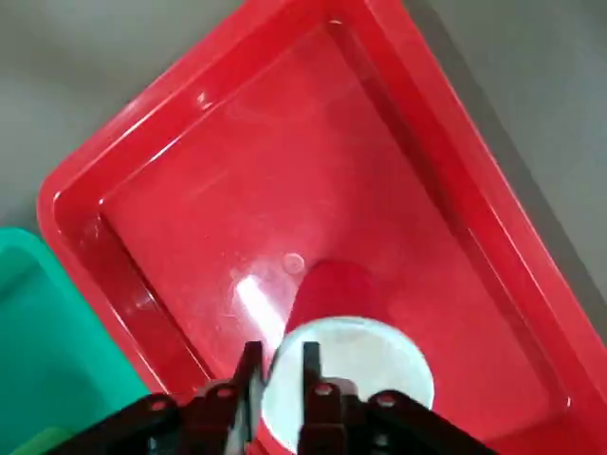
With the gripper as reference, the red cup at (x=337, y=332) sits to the right.
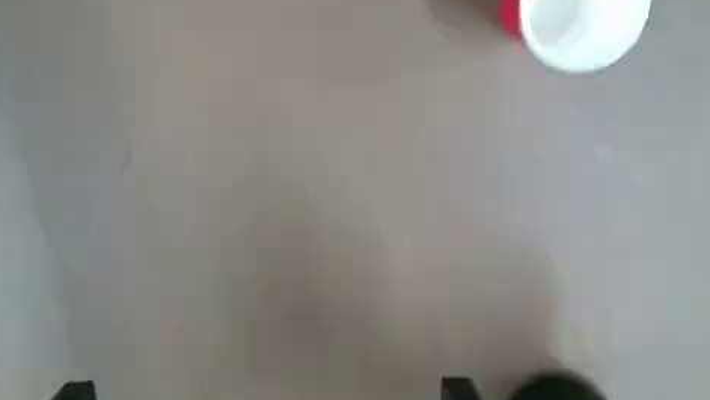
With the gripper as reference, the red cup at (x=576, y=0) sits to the right.
